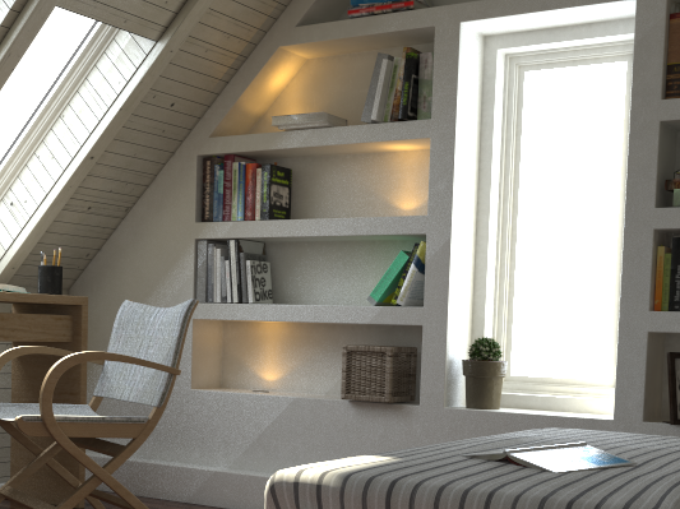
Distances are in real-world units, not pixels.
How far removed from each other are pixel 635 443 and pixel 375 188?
1.92 meters

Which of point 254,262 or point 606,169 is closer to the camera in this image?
point 606,169

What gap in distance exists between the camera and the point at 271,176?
14.5 feet

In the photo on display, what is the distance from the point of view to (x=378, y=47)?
4381mm

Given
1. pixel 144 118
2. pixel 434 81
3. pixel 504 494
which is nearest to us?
pixel 504 494

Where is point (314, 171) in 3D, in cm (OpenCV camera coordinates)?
(-10, -32, 451)

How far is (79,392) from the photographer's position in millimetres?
4171

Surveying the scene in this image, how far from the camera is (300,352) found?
4488 mm

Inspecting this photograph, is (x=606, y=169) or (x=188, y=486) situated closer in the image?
(x=606, y=169)

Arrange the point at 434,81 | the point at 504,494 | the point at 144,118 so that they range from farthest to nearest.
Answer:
the point at 144,118
the point at 434,81
the point at 504,494

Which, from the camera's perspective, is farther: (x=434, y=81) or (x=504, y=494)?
(x=434, y=81)

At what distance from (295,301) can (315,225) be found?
0.41 meters

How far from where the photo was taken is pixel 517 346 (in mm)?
4189

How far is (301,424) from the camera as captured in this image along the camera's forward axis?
422 centimetres

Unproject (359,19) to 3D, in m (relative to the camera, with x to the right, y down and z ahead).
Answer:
(0.07, -0.84, 4.22)

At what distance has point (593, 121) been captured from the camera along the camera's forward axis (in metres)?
4.11

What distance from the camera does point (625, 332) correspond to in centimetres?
362

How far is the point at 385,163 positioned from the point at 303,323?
703 mm

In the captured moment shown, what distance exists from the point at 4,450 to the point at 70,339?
70 centimetres

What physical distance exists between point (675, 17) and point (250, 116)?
1702 millimetres

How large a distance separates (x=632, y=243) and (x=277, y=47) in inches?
62.1

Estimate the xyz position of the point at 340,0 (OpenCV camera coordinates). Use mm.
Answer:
(-4, -946, 4423)

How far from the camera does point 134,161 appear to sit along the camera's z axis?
4503mm
